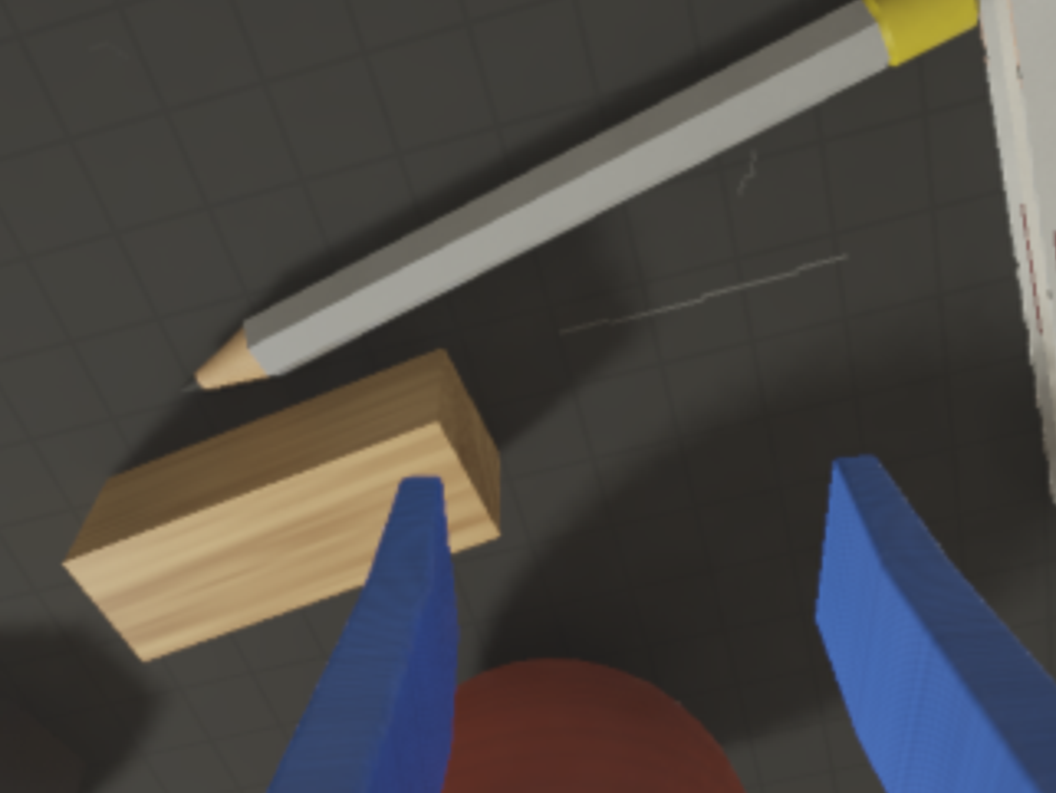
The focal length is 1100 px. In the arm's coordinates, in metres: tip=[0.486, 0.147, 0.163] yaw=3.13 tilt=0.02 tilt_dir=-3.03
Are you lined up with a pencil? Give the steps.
Pencil: pixel (606, 169)
Going straight down, the gripper lands at: (590, 296)
Offset right in the image ≈ 0.002 m
Offset up in the image ≈ 0.024 m
Image right, in the arm's axes = (cos(yaw), sin(yaw)) = (cos(3.13), sin(3.13)) = (-1.000, 0.012)
Image up, in the arm's axes = (-sin(yaw), cos(yaw)) = (-0.012, -1.000)
Move = offset right × image right + offset up × image up = 0.002 × (-1.000, 0.012) + 0.024 × (-0.012, -1.000) = (-0.002, -0.024) m
Goal = tip + move = (0.486, 0.147) + (-0.002, -0.024) = (0.484, 0.123) m
Length of the move = √((-0.002)² + (-0.024)²) = 0.024 m
Lined up (within 0.02 m)? 0.024 ≥ 0.02, so no
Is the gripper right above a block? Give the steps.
Block: pixel (281, 508)
Going straight down, the gripper lands at: (590, 296)
Offset right in the image ≈ -0.050 m
Offset up in the image ≈ -0.022 m
Image right, in the arm's axes = (cos(yaw), sin(yaw)) = (cos(3.13), sin(3.13)) = (-1.000, 0.012)
Image up, in the arm's axes = (-sin(yaw), cos(yaw)) = (-0.012, -1.000)
Move = offset right × image right + offset up × image up = -0.050 × (-1.000, 0.012) + (-0.022) × (-0.012, -1.000) = (0.050, 0.021) m
Goal = tip + move = (0.486, 0.147) + (0.050, 0.021) = (0.536, 0.168) m
Length of the move = √(0.050² + 0.021²) = 0.054 m
Lined up (within 0.02 m)? 0.054 ≥ 0.02, so no
